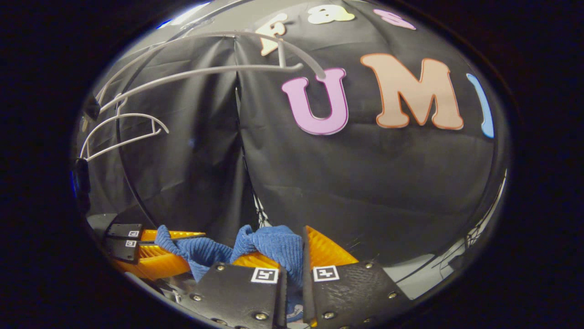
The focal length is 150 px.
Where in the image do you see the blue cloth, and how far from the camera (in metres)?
[273,246], 0.097 metres

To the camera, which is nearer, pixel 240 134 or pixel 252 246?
pixel 252 246

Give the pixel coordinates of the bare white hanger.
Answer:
(200, 73)

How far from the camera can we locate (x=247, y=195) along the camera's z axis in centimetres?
79.4

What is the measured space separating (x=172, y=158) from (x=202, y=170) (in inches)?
6.62

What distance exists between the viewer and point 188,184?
529 mm

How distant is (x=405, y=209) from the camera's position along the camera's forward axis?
421 mm

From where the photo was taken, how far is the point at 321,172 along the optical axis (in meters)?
0.592

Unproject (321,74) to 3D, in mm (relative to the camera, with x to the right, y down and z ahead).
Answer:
(40, -150, 161)

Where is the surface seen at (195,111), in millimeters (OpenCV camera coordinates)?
(-474, -313, 533)

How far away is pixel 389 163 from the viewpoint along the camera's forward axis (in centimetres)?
43.6

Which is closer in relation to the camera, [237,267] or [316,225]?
[237,267]

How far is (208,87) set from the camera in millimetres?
555

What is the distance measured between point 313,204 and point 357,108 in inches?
19.63

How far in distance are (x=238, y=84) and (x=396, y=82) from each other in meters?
0.813

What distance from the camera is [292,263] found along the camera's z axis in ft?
0.275

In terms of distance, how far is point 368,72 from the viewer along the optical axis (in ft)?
1.084

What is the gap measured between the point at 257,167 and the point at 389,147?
2.088 feet
